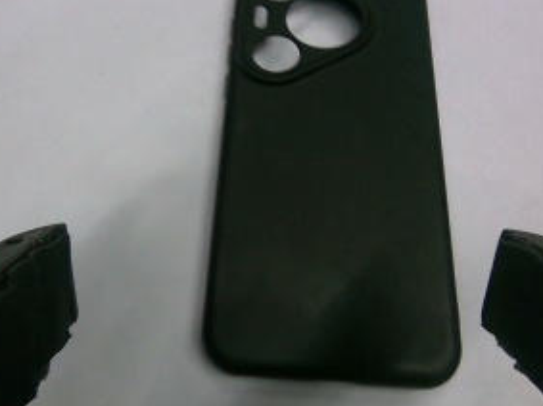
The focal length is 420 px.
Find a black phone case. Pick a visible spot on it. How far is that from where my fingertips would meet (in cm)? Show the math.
Where the fingertips would meet: at (275, 254), depth ≈ 11.4 cm
Black phone case: at (330, 303), depth ≈ 12.8 cm
Ahead = object depth - fingertip depth = 12.8 - 11.4 = 1.4 cm
Right of the fingertips ≈ 1.8 cm
Down from the fingertips ≈ 1.6 cm
Total distance = √(ahead² + right² + down²) = √(1.4² + 1.8² + 1.6²) = 2.8 cm
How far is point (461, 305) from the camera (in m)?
0.136
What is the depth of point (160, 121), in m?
0.163
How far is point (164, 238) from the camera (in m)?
0.147
